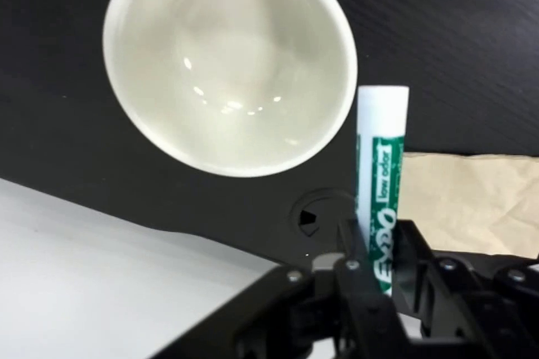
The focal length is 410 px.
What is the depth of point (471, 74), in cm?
27.6
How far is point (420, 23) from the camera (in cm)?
25.3
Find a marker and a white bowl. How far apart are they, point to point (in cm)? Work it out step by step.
Marker: at (383, 101), depth: about 14.3 cm
White bowl: at (231, 70), depth: about 25.6 cm
Difference across the image: about 8.6 cm
Depth difference = 25.6 - 14.3 = 11.3 cm
Distance = sqrt(difference across the image^2 + depth difference^2) = sqrt(8.6^2 + 11.3^2) = 14.2 cm
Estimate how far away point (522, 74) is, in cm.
27.7
